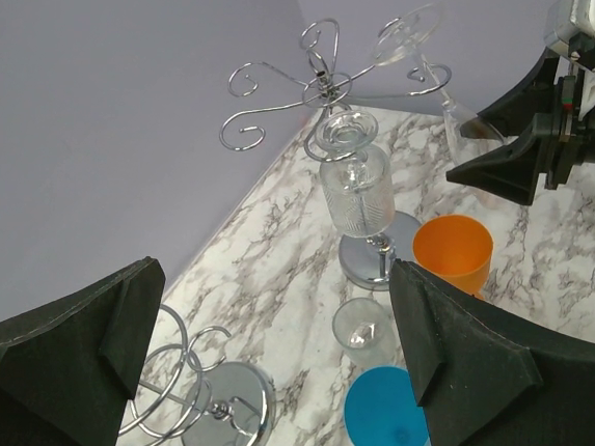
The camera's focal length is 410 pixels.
which is deeper the spot at pixel (248, 405) or the spot at pixel (98, 263)

the spot at pixel (98, 263)

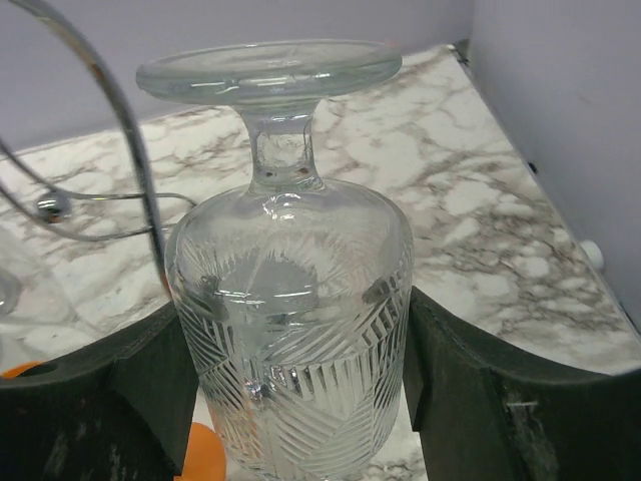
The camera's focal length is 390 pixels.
which is deeper the spot at pixel (260, 326) or the spot at pixel (613, 290)

the spot at pixel (613, 290)

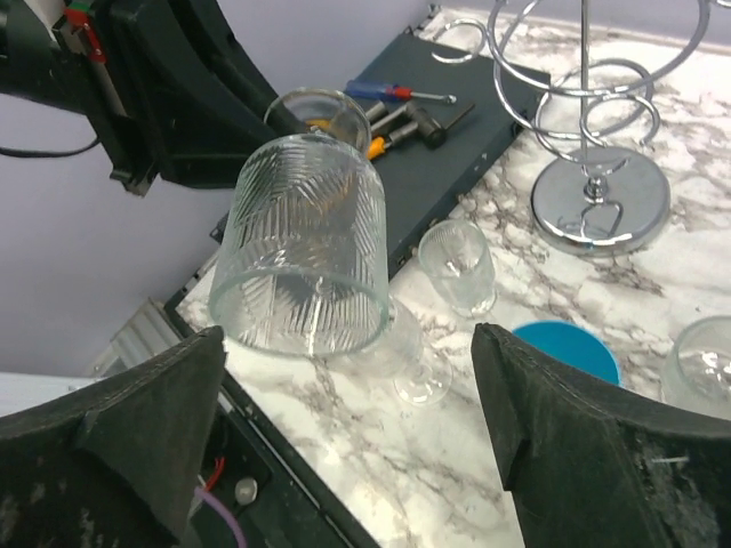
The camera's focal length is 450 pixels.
which is deeper the spot at pixel (35, 461) or the spot at pixel (187, 500)

the spot at pixel (187, 500)

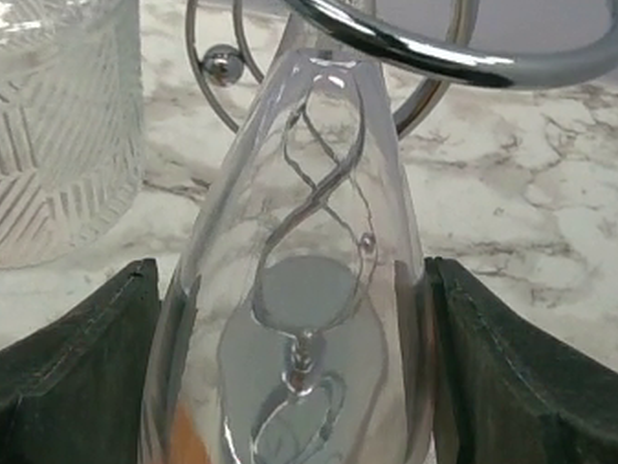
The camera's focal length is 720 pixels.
which is deeper the spot at pixel (142, 189) or the spot at pixel (176, 439)

the spot at pixel (142, 189)

